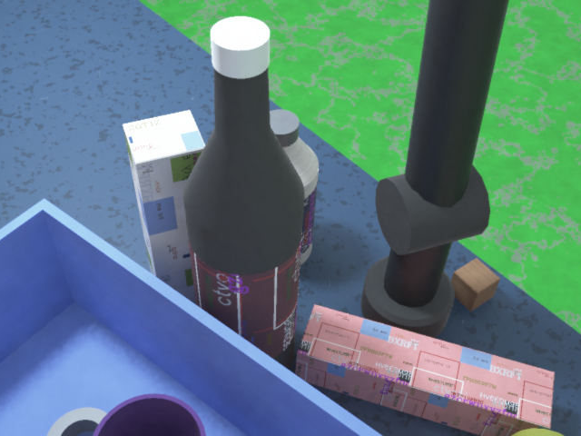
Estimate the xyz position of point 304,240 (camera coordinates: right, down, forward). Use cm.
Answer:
(1.2, 2.0, 61.4)

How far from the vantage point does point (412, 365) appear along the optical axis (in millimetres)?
525

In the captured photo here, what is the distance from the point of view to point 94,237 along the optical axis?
495mm

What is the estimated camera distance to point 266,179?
0.40 metres

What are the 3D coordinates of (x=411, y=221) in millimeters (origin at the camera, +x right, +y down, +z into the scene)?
(82, 2, 477)

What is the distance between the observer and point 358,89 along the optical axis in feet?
7.37

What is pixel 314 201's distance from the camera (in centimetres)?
59.3

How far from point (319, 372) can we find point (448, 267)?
0.575 ft

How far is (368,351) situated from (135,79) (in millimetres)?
454

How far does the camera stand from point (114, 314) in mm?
550

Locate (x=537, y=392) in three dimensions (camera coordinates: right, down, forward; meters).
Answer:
(0.181, 0.128, 0.513)

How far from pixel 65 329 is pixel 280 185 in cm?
27.2

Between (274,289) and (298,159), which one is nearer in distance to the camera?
(274,289)

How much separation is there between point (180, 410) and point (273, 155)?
0.17 meters

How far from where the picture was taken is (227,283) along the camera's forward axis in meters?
0.45

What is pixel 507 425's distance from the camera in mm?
510

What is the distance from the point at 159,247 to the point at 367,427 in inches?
7.75

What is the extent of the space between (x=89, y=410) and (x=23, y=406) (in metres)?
0.06

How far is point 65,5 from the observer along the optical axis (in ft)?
3.00
